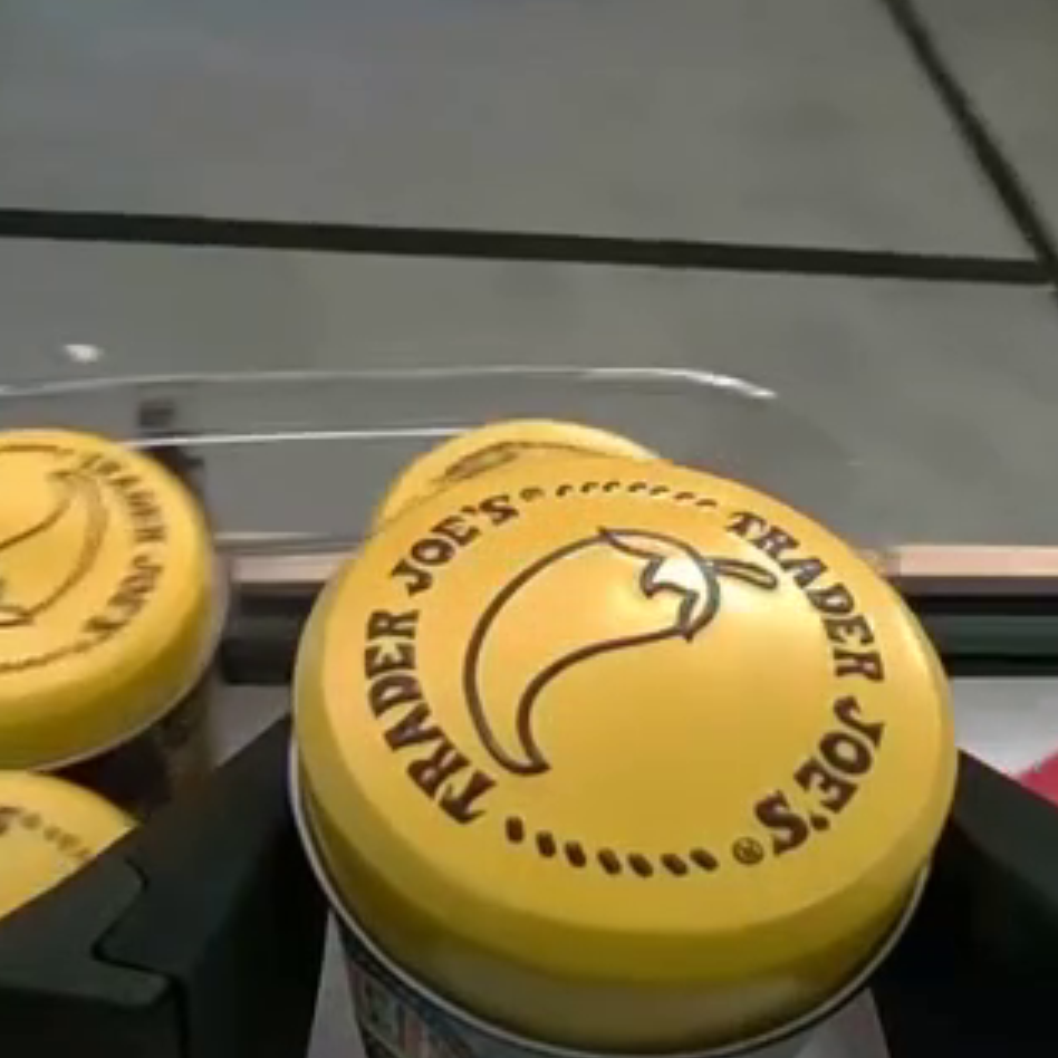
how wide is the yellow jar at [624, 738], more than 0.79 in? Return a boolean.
true
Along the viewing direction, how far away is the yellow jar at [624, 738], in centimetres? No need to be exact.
The camera is 7 cm from the yellow jar at [624, 738].
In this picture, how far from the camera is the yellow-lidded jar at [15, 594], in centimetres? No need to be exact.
Maybe 13 cm.
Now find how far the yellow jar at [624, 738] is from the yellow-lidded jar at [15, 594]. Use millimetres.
Approximately 89 mm.
